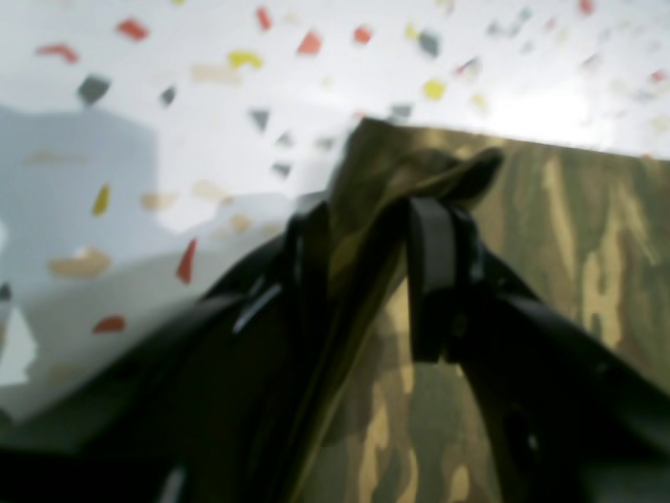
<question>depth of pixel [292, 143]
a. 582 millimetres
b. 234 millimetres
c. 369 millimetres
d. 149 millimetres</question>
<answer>d. 149 millimetres</answer>
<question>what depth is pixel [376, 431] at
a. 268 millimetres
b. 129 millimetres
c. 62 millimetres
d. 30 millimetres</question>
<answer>b. 129 millimetres</answer>
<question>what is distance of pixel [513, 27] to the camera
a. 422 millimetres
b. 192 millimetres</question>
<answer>b. 192 millimetres</answer>
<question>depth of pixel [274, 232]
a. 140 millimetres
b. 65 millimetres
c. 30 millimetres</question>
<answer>a. 140 millimetres</answer>
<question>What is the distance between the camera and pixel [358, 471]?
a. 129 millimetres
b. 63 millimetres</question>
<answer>a. 129 millimetres</answer>
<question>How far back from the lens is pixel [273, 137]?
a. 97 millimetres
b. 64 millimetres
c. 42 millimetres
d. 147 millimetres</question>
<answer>d. 147 millimetres</answer>
